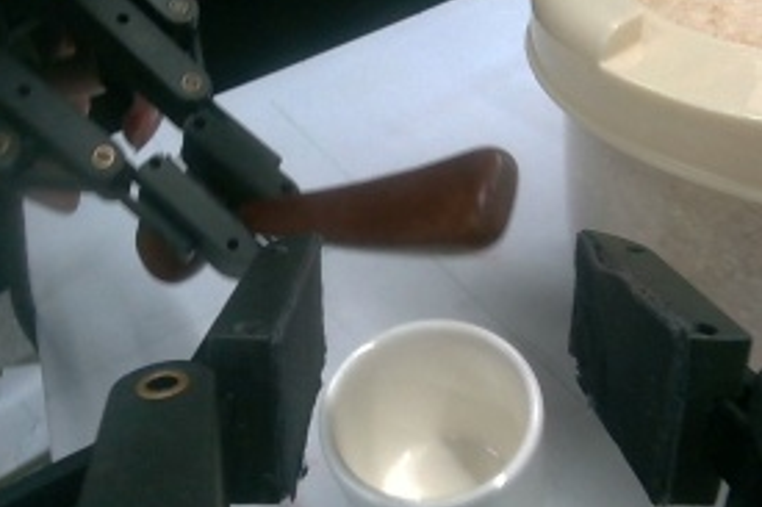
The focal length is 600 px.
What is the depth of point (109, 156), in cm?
14.5
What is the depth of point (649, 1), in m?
0.179
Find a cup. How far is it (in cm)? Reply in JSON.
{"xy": [430, 408], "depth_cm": 21.3}
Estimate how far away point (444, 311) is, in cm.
29.1
